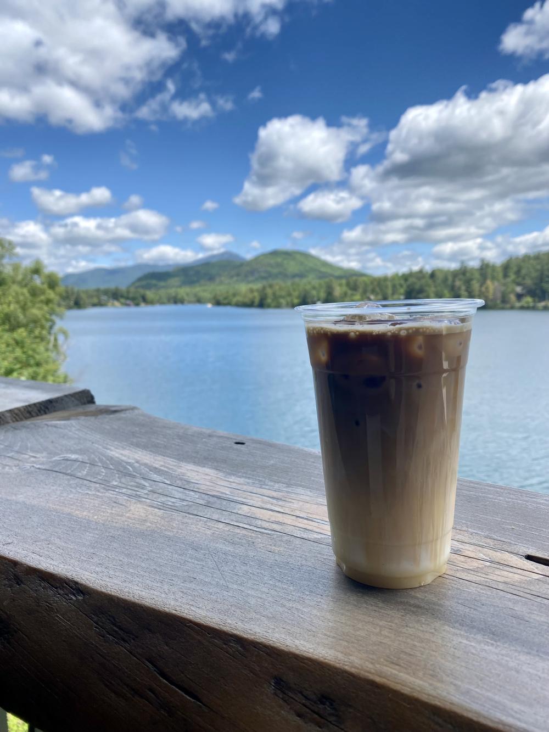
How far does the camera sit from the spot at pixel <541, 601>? Roughly 0.308 m.
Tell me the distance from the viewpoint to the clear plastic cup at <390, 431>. Maybe 0.315 m.
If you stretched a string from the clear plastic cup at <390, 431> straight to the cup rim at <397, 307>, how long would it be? That's roughly 0.063 m.
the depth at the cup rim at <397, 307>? Maybe 0.321 m.
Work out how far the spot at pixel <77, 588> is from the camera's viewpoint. Roughly 0.325 m.
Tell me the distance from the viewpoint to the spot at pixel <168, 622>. Looks like 0.299 m.
